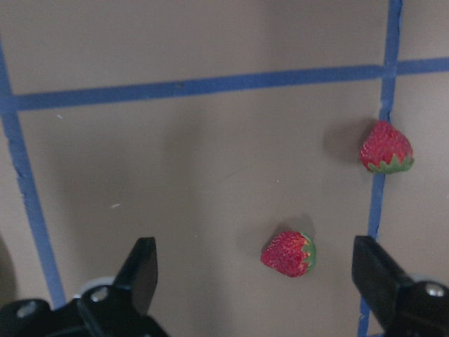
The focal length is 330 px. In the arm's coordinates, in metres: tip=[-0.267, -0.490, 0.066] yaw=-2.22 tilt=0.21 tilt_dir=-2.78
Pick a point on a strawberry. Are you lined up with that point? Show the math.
Strawberry: pixel (387, 151)
Going straight down, the gripper lands at: (230, 192)
Offset right in the image: about 0.097 m
Offset up in the image: about 0.030 m
Image right, in the arm's axes = (cos(yaw), sin(yaw)) = (cos(-2.22), sin(-2.22)) = (-0.605, -0.797)
Image up, in the arm's axes = (-sin(yaw), cos(yaw)) = (0.797, -0.605)
Move = offset right * image right + offset up * image up = 0.097 * (-0.605, -0.797) + 0.030 * (0.797, -0.605) = (-0.035, -0.095) m
New position = tip + move = (-0.267, -0.490) + (-0.035, -0.095) = (-0.302, -0.585) m
Distance to move = sqrt((-0.035)^2 + (-0.095)^2) = 0.101 m
Lined up (within 0.02 m)? 0.101 >= 0.02, so no
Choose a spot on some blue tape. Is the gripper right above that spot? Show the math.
Blue tape: pixel (10, 119)
Going straight down, the gripper lands at: (230, 192)
Offset right in the image: about -0.129 m
Offset up in the image: about 0.057 m
Image right, in the arm's axes = (cos(yaw), sin(yaw)) = (cos(-2.22), sin(-2.22)) = (-0.605, -0.797)
Image up, in the arm's axes = (-sin(yaw), cos(yaw)) = (0.797, -0.605)
Move = offset right * image right + offset up * image up = -0.129 * (-0.605, -0.797) + 0.057 * (0.797, -0.605) = (0.123, 0.068) m
New position = tip + move = (-0.267, -0.490) + (0.123, 0.068) = (-0.144, -0.422) m
Distance to move = sqrt(0.123^2 + 0.068^2) = 0.141 m
Lined up (within 0.02 m)? 0.141 >= 0.02, so no
